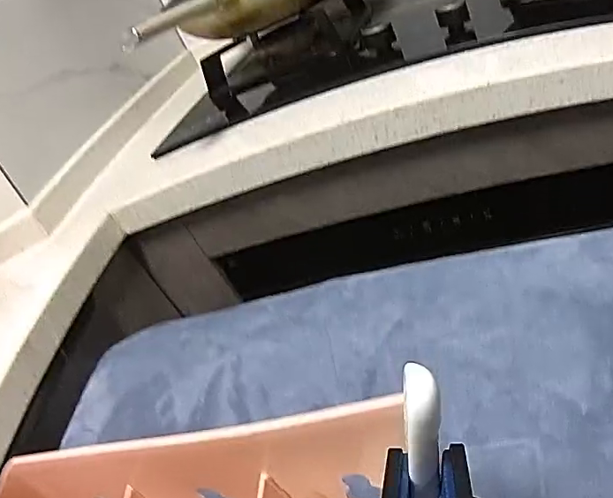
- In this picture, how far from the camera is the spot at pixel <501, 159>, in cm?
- Estimated at 52 cm.
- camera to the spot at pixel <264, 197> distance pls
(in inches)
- About 24 in.
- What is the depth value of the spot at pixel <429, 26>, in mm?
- 658 mm, roughly.
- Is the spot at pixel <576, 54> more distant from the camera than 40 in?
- No.
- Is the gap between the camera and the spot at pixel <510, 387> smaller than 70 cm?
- Yes.
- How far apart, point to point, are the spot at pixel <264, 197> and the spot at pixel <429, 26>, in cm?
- That's roughly 31 cm.
